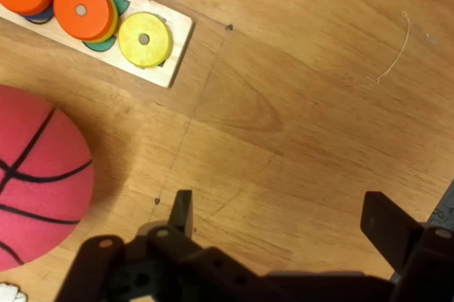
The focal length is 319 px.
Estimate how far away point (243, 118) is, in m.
0.257
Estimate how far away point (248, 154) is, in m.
0.265
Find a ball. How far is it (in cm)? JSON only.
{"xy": [9, 182], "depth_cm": 16.0}
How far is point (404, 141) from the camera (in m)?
0.266
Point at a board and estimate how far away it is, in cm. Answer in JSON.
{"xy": [179, 32], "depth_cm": 22.8}
